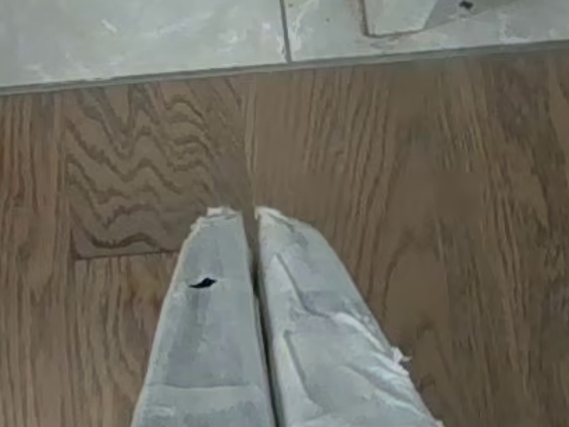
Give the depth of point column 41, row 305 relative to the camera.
I'd say 63.3 cm.
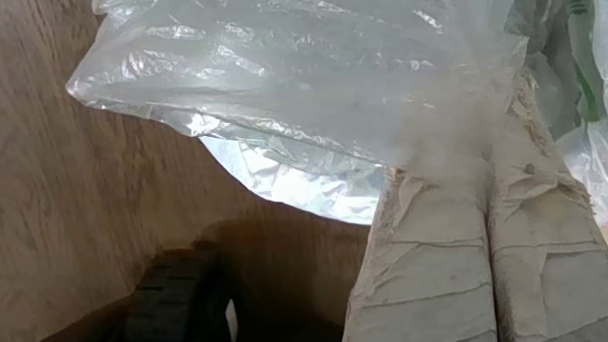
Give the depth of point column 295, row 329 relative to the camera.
I'd say 69.9 cm.
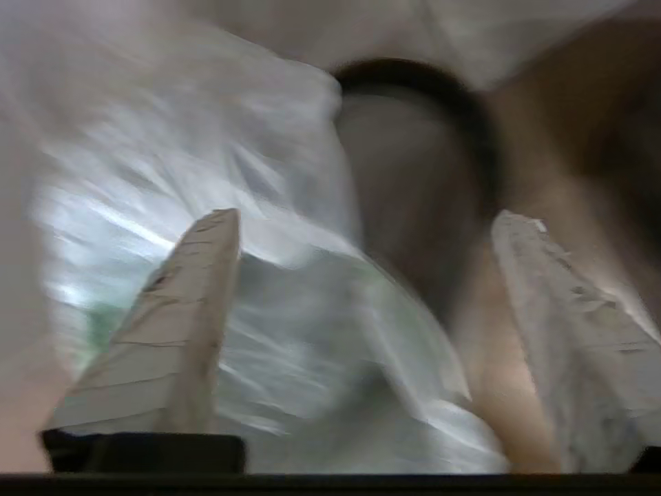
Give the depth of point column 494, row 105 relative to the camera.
I'd say 39.8 cm.
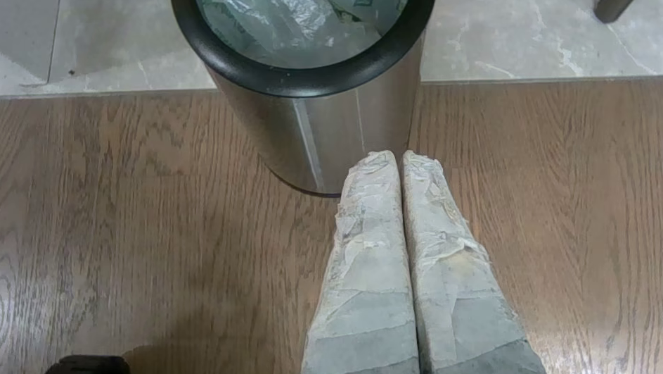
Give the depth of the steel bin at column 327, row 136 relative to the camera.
I'd say 41.5 cm.
